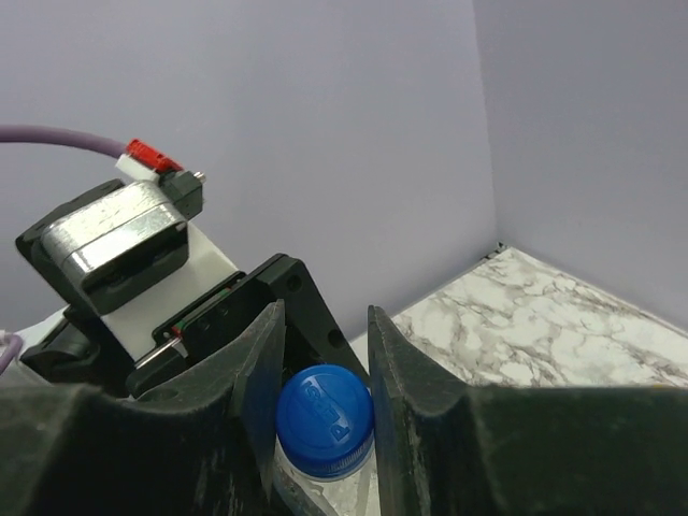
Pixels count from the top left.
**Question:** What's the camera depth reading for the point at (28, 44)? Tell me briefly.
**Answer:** Relative to the camera, the point at (28, 44) sits at a depth of 0.491 metres.

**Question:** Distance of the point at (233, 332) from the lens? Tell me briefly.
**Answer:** Looking through the camera, the point at (233, 332) is about 0.184 metres away.

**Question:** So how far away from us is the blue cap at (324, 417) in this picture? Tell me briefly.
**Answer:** From the viewpoint of this photo, the blue cap at (324, 417) is 0.119 metres away.

